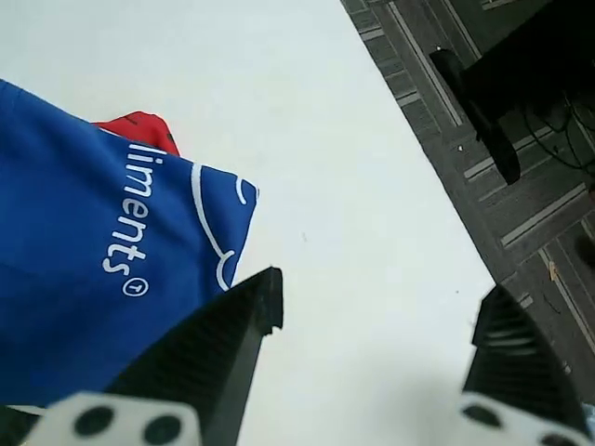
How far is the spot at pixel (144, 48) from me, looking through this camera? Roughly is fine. 309 mm or so.
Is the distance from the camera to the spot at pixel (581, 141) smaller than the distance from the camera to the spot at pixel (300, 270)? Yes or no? no
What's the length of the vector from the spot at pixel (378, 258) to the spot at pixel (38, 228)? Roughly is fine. 231 mm
